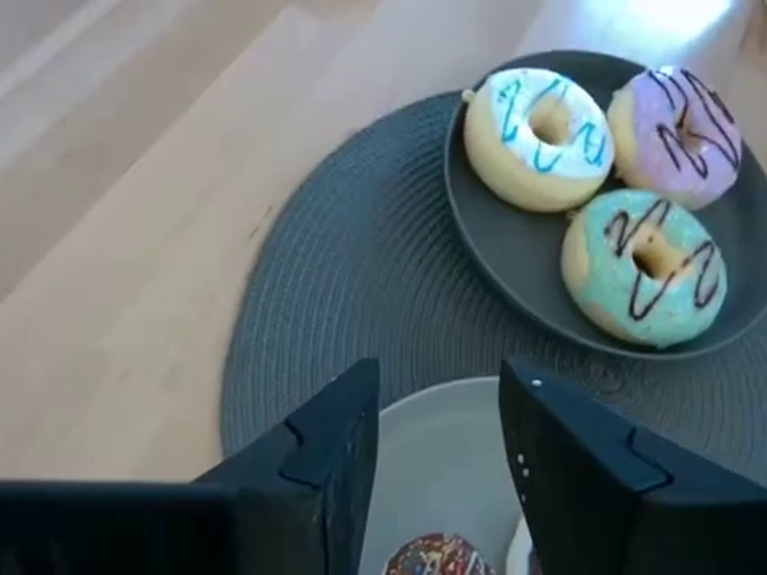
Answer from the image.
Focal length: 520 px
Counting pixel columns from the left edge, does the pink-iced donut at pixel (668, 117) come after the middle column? yes
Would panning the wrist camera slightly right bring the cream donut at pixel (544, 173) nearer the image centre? yes
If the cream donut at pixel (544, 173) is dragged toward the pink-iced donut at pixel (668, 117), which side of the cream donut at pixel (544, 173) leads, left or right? right
